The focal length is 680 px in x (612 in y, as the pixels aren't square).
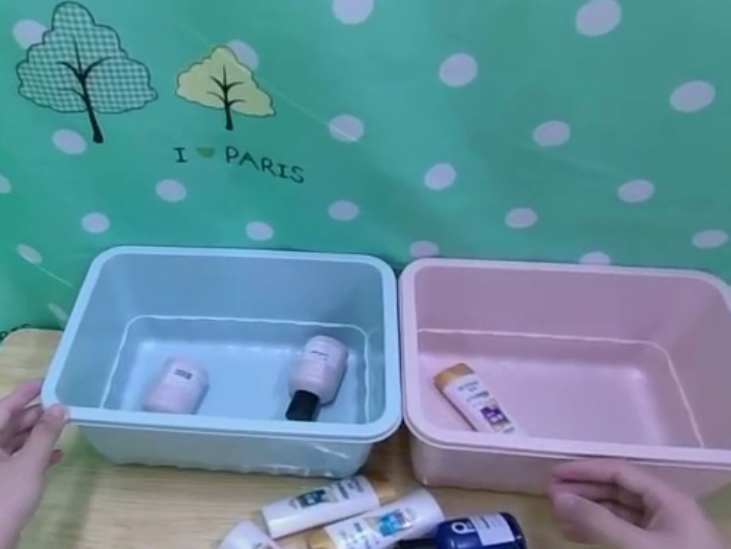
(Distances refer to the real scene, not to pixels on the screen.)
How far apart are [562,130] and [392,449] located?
0.358 meters

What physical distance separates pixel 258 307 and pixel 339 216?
0.569 ft

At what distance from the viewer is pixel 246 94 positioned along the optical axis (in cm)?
51.5

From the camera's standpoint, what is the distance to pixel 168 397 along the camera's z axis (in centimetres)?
63.8

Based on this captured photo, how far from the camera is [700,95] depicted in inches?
20.14

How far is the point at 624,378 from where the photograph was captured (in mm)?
748

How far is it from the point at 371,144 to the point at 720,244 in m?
0.327

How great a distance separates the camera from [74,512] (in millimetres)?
592

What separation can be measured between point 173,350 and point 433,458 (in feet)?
1.026

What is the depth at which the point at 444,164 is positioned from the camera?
57.0 centimetres

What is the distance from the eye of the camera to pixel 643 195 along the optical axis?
589mm

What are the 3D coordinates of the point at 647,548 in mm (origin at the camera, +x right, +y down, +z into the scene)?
(172, 189, 449)

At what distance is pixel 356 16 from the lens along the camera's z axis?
457 millimetres

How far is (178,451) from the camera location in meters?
0.595

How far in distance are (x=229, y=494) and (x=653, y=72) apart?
0.500 meters

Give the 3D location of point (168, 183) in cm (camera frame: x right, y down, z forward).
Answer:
(-17.6, -9.0, 58.7)

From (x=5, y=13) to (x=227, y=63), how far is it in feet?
0.525

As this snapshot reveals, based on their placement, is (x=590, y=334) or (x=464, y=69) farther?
(x=590, y=334)

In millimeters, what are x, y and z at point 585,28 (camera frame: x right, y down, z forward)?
(138, -175, 476)
